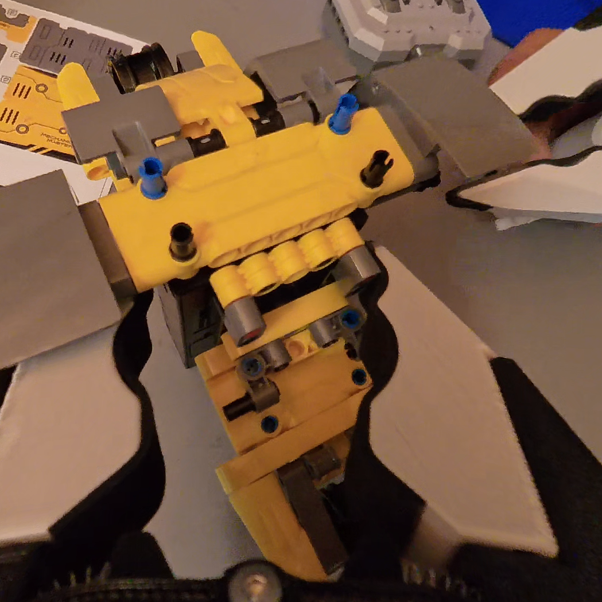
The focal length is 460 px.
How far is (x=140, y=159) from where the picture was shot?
10.5 centimetres

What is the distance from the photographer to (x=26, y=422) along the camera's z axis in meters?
0.073

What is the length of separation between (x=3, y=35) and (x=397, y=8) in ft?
0.734

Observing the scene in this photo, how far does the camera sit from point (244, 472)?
0.129 m

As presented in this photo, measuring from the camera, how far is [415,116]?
11.8 centimetres

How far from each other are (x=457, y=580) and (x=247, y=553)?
0.480 feet

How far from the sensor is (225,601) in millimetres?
51

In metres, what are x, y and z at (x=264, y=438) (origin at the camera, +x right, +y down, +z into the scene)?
(-0.012, 0.040, 0.133)

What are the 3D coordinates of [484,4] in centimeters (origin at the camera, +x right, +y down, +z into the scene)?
(12.8, -21.2, 34.5)

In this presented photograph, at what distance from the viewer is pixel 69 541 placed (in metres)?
0.059

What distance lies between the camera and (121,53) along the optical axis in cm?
25.4

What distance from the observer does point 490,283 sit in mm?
278

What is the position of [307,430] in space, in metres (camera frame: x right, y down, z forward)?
(0.001, 0.037, 0.133)

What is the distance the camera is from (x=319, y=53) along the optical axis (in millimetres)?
124
